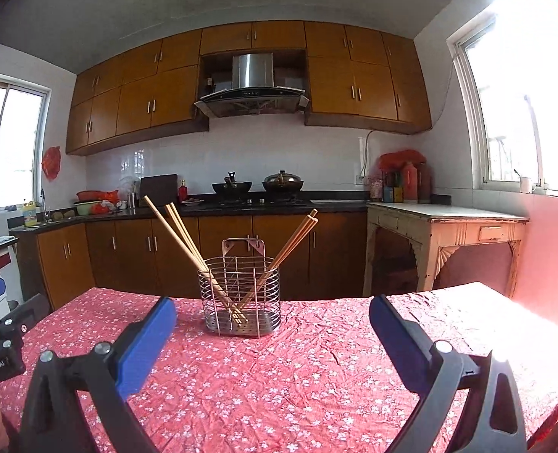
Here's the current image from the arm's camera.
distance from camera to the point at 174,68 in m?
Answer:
~1.51 m
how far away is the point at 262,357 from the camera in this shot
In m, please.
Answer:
~0.33 m
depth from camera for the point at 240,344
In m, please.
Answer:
~0.36 m
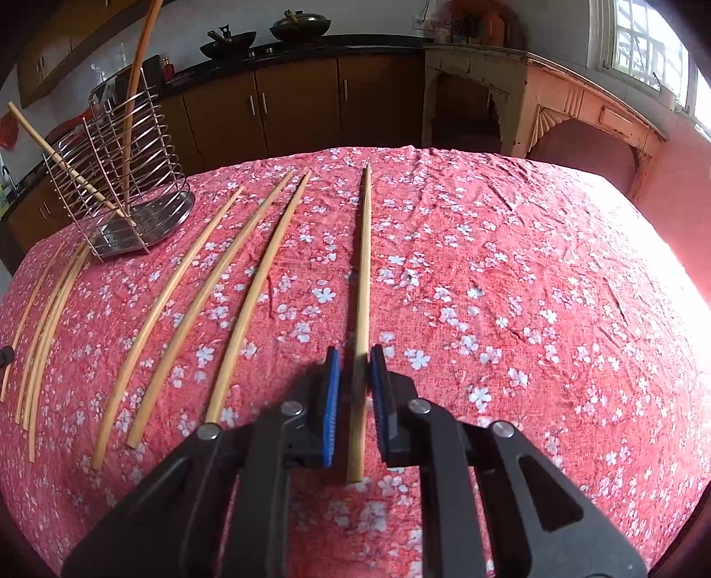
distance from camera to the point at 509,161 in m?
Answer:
~0.29 m
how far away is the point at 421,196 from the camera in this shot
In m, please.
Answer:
~0.22 m
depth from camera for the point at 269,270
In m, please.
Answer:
~0.17 m
